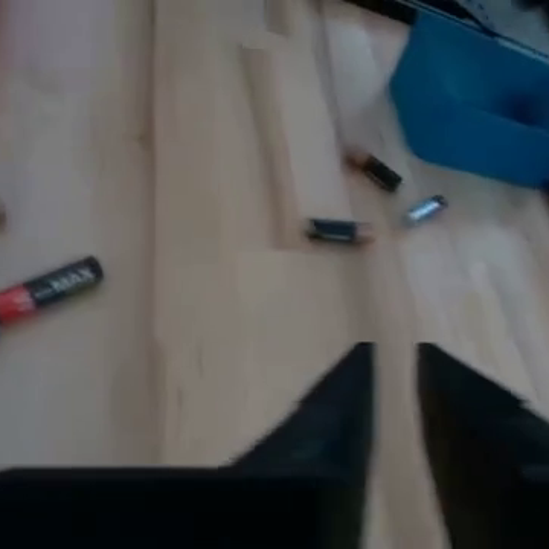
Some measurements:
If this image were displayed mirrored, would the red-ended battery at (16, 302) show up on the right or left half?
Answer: right
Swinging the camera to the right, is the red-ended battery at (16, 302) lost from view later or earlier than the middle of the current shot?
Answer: earlier
